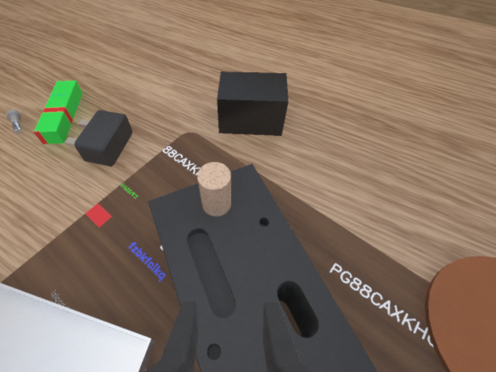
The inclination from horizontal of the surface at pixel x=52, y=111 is 0°.
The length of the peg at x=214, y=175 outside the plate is 29 mm.
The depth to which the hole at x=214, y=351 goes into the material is 9 mm.
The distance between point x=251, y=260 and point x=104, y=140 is 150 mm.
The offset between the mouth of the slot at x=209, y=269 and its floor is 6 mm.
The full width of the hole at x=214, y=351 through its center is 6 mm.
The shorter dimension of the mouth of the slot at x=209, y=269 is 12 mm.
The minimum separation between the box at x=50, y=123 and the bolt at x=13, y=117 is 21 mm.
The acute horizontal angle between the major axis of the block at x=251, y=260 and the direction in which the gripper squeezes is 67°.
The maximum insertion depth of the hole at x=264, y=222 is 9 mm.
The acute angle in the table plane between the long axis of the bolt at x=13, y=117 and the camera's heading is 38°.
